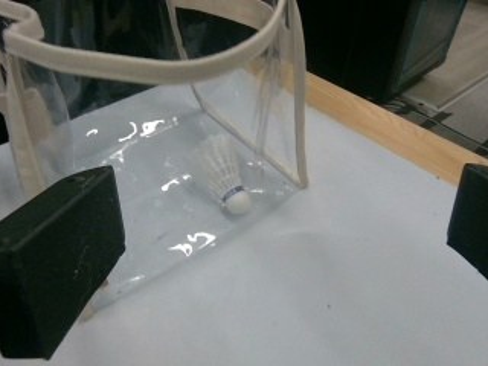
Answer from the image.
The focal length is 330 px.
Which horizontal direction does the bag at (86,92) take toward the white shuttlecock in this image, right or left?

right

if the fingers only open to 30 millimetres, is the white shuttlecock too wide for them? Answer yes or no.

Yes.

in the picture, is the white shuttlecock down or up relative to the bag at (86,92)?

down

